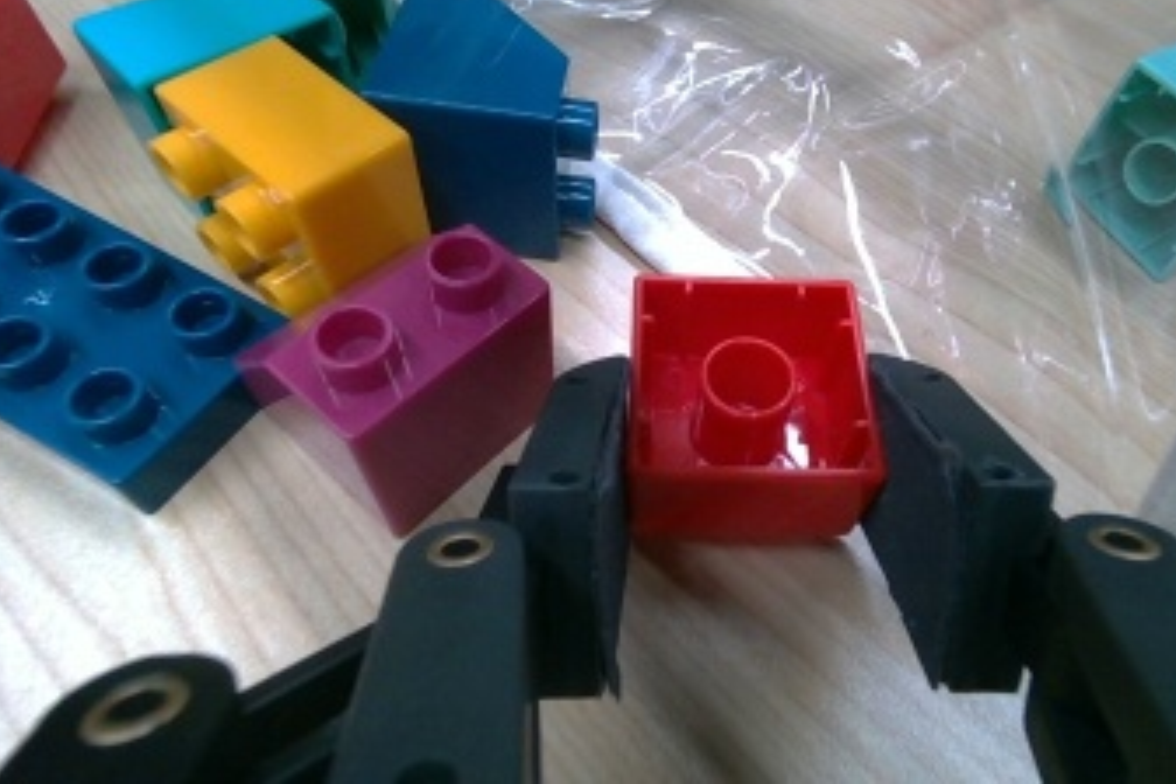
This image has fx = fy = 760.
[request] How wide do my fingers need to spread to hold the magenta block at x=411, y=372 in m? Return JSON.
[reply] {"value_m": 0.032}
